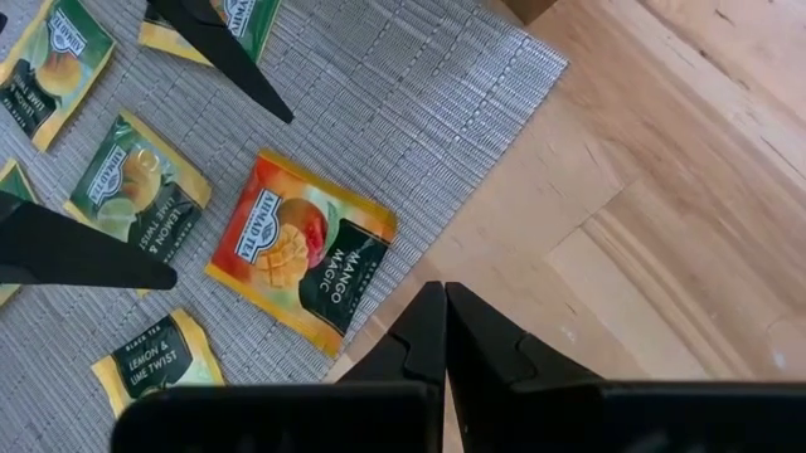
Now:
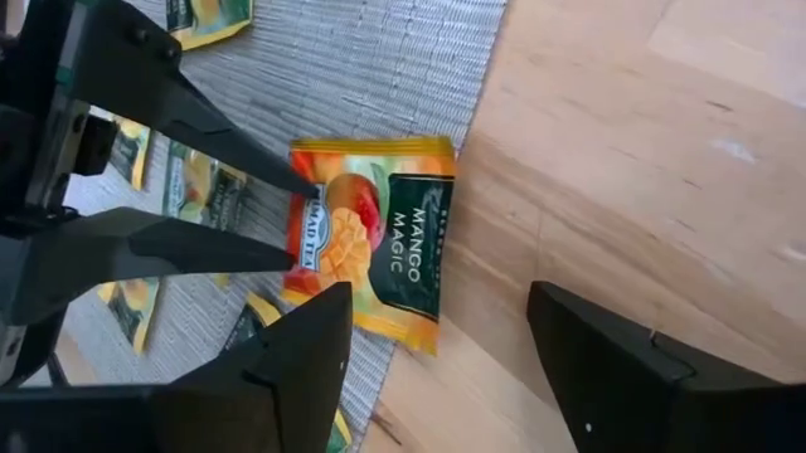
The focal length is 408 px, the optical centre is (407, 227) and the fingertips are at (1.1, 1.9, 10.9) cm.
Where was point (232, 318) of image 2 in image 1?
[141, 322]
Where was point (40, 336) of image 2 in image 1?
out of view
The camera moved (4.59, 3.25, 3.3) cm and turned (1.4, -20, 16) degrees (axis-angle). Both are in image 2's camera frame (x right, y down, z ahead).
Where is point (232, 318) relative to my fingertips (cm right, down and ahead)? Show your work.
Match in image 1: (141, 322)
Lens distortion: small
With the camera's turn undone = (141, 322) rotated by (-1.4, 20, -16) degrees = (341, 362)
Parallax in x = 341 - 232 = 109 px
Pixels from centre = 341 - 407 = -66 px
Depth = (focal length × move right - pixels from centre × move ahead) / parallax = (408 × 4.59 - (-66) × 3.3) / 109 = (1872.72 - (-217.8)) / 109 = 2090.52 / 109 = 19.2 cm
Right of the camera = (x - centre x) × depth / focal length = (232 - 407) × 19.2 / 408 = -8.2 cm
Down from the camera = (y - centre y) × depth / focal length = (318 - 227) × 19.2 / 408 = 4.3 cm
From the fingertips = (right, down, depth) - fingertips = (-8.2, 4.3, 19.2) - (1.1, 1.9, 10.9) = (-9.3, 2.4, 8.3) cm
Between the fingers? no
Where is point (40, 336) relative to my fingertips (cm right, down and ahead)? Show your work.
Match in image 1: out of view, so can't triangulate
Depth ≈ 14.1 cm
Right of the camera = (x - centre x) × depth / focal length = (40 - 407) × 14.1 / 408 = -12.7 cm
Down from the camera = (y - centre y) × depth / focal length = (336 - 227) × 14.1 / 408 = 3.8 cm
From the fingertips = (right, down, depth) - fingertips = (-12.7, 3.8, 14.1) - (1.1, 1.9, 10.9) = (-13.8, 1.9, 3.2) cm
Between the fingers? no
